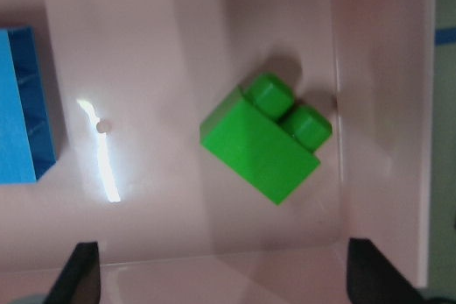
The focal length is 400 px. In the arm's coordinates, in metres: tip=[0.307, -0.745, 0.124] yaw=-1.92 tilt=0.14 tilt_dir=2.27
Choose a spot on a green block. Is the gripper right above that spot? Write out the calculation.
Green block: at (263, 151)
Where the gripper would land: (221, 154)
Gap right in the image ≈ 0.025 m
Gap up in the image ≈ 0.014 m
Image right, in the arm's axes = (cos(yaw), sin(yaw)) = (cos(-1.92), sin(-1.92)) = (-0.342, -0.940)
Image up, in the arm's axes = (-sin(yaw), cos(yaw)) = (0.940, -0.342)
Move = gap right × image right + gap up × image up = 0.025 × (-0.342, -0.940) + 0.014 × (0.940, -0.342) = (0.005, -0.028) m
Goal = tip + move = (0.307, -0.745) + (0.005, -0.028) = (0.312, -0.773) m
Length of the move = √(0.005² + (-0.028)²) = 0.028 m
Lined up (within 0.02 m)? 0.028 ≥ 0.02, so no
